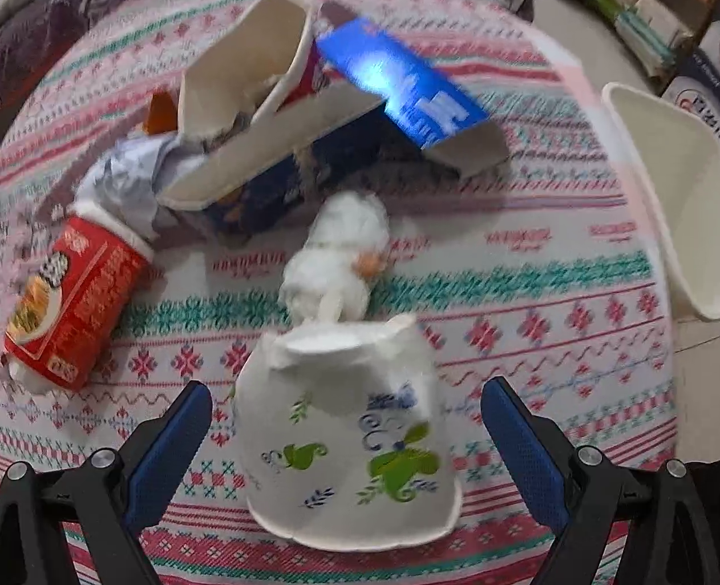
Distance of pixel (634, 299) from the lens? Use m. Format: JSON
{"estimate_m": 0.159}

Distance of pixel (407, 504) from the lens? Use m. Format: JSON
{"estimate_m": 0.098}

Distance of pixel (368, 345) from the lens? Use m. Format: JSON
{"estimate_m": 0.095}

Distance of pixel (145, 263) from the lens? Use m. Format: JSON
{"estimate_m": 0.154}

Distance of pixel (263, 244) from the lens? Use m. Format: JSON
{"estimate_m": 0.172}

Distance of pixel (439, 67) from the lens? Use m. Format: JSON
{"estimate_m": 0.212}

